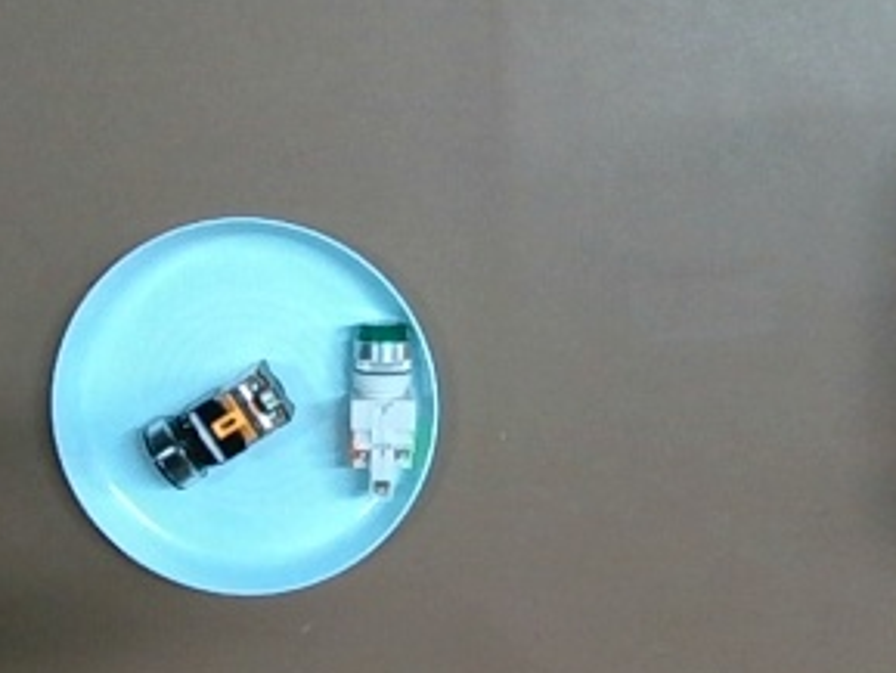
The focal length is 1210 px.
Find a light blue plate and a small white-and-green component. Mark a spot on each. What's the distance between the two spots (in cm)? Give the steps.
Light blue plate: at (209, 302), depth ≈ 58.0 cm
Small white-and-green component: at (379, 352), depth ≈ 56.4 cm
Difference in the image plane ≈ 8.6 cm
Depth difference = 58.0 − 56.4 = 1.6 cm
Total distance = √(difference in the image plane² + depth difference²) = √(8.6² + 1.6²) = 8.7 cm
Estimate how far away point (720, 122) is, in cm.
57.8
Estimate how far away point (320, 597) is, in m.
0.611
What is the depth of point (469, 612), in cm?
61.5
